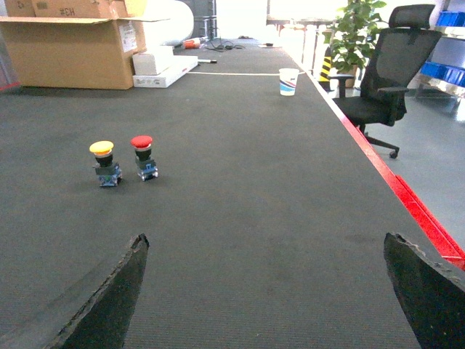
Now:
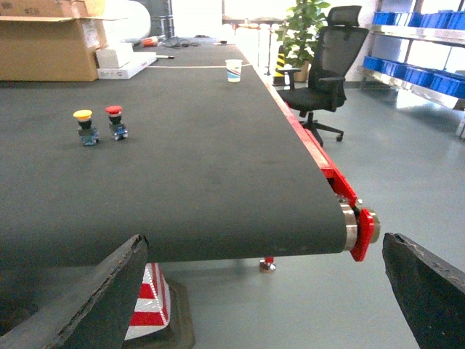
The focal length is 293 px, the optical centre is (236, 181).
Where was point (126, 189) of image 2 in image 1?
[147, 279]
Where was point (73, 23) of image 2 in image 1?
[109, 25]
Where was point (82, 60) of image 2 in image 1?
[117, 66]
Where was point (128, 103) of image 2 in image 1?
[163, 121]
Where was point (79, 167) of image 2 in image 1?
[89, 227]
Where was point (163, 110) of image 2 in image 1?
[205, 133]
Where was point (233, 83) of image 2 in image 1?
[287, 98]
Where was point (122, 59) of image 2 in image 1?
[160, 64]
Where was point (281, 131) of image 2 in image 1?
[362, 176]
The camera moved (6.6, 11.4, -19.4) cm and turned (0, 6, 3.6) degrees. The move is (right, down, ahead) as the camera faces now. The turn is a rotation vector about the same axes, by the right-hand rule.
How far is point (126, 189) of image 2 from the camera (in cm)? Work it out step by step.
In image 1: (147, 279)
Lens distortion: small
Corrected for the turn = (147, 279) rotated by (0, -6, -3.6) degrees = (119, 289)
Parallax in y = 289 - 189 = 100 px
Pixels from centre = 289 - 181 = 108 px
Depth = (focal length * move down - pixels from centre * move ahead) / parallax = (293 * 11.4 - 108 * (-19.4)) / 100 = (3340.2 - (-2095.2)) / 100 = 5435.4 / 100 = 54.4 cm
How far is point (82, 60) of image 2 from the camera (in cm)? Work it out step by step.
In image 1: (117, 66)
Lens distortion: small
Corrected for the turn = (117, 66) rotated by (0, -6, -3.6) degrees = (72, 69)
Parallax in x = 72 - 82 = -10 px
Pixels from centre = 72 - 236 = -164 px
Depth = (focal length * move right - pixels from centre * move ahead) / parallax = (293 * 6.6 - (-164) * (-19.4)) / (-10) = (1933.8 - 3181.6) / (-10) = -1247.8 / (-10) = 124.8 cm
